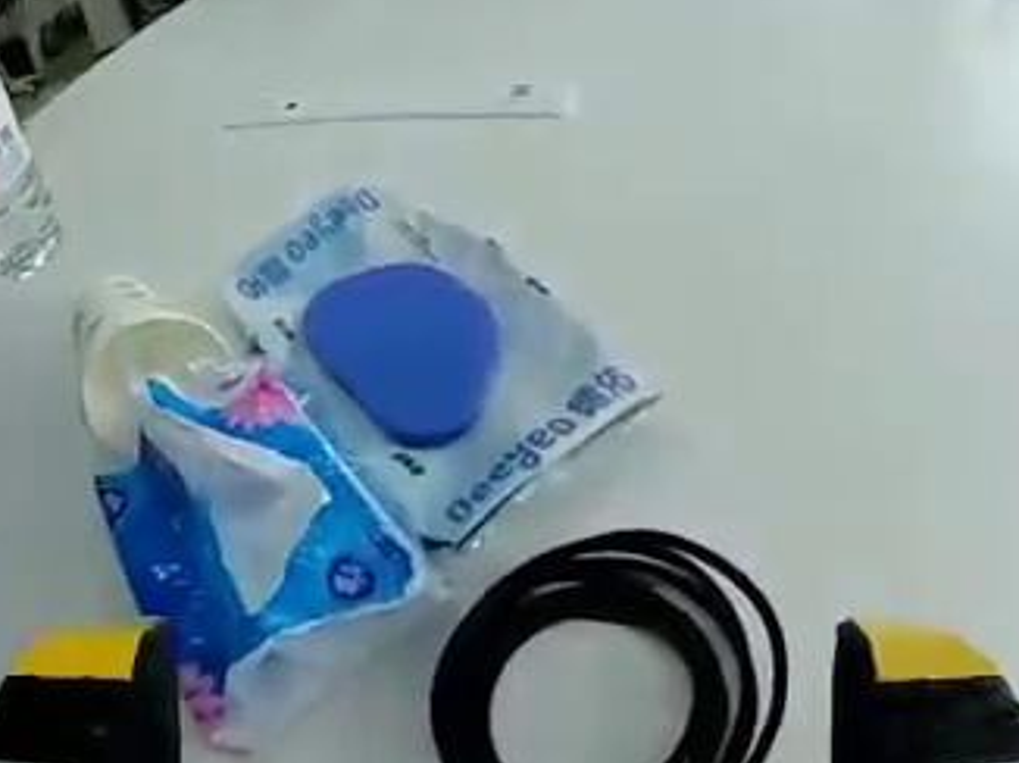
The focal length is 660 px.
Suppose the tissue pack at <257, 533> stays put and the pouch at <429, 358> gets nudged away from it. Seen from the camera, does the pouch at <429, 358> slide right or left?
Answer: right
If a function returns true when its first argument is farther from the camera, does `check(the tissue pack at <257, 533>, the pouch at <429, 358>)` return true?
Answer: no
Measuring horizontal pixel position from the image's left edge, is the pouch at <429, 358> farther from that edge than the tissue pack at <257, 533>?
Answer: yes
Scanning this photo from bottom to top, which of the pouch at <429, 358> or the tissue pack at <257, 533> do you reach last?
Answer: the pouch
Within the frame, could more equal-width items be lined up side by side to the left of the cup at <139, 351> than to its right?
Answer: no
